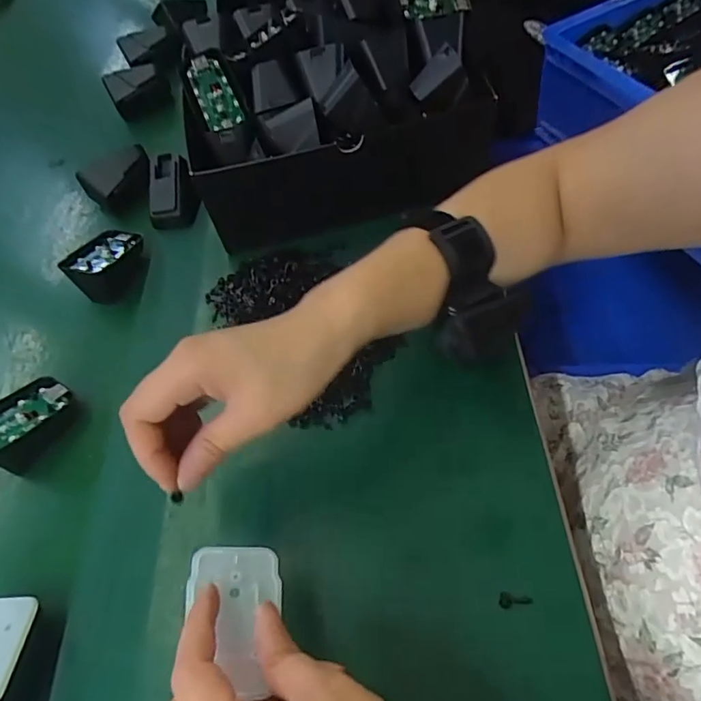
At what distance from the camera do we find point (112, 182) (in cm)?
48.6

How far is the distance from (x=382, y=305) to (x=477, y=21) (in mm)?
695

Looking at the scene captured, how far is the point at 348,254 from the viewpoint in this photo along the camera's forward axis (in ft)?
1.49

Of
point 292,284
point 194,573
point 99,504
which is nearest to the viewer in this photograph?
point 194,573

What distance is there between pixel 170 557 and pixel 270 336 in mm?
158

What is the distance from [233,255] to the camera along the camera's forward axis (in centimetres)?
44.7

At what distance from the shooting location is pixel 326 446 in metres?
0.35

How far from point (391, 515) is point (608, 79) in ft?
1.88

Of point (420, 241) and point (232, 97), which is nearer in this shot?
point (420, 241)

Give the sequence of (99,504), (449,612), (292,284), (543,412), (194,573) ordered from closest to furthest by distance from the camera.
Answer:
1. (194,573)
2. (449,612)
3. (99,504)
4. (292,284)
5. (543,412)

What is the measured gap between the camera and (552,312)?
595 mm

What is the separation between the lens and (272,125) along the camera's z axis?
401mm

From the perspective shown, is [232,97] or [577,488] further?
[232,97]

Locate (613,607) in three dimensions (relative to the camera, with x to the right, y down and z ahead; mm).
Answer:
(163, 160, 324)

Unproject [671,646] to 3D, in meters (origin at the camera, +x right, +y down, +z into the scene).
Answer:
(0.179, 0.165, 0.291)

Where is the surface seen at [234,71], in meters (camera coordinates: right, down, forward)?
(-0.096, -0.231, 0.431)

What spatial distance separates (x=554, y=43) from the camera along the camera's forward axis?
0.62 metres

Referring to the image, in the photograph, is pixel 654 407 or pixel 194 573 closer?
pixel 194 573

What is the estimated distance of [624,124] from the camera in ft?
0.98

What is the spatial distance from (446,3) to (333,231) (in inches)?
8.06

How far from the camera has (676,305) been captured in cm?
57.4

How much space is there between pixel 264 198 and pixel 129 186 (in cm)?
17.2

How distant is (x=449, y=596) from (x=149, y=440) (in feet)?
0.61
